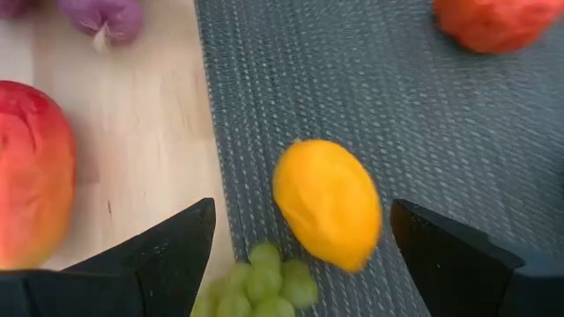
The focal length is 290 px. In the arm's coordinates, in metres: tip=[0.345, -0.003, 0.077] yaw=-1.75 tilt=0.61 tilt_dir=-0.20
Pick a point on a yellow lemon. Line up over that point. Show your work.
Yellow lemon: pixel (326, 195)
Spot straight below the gripper: (299, 216)
Gap right in the picture ≈ 0.014 m
Gap up in the picture ≈ 0.011 m
Picture right, in the arm's axes = (cos(yaw), sin(yaw)) = (cos(-1.75), sin(-1.75)) = (-0.178, -0.984)
Picture up, in the arm's axes = (-sin(yaw), cos(yaw)) = (0.984, -0.178)
Move = gap right · picture right + gap up · picture up = 0.014 · (-0.178, -0.984) + 0.011 · (0.984, -0.178) = (0.008, -0.016) m
Goal = tip + move = (0.345, -0.003) + (0.008, -0.016) = (0.353, -0.019) m
Length of the move = √(0.008² + (-0.016)²) = 0.018 m
Lined up before the move (within 0.02 m)? 0.018 < 0.02, so yes
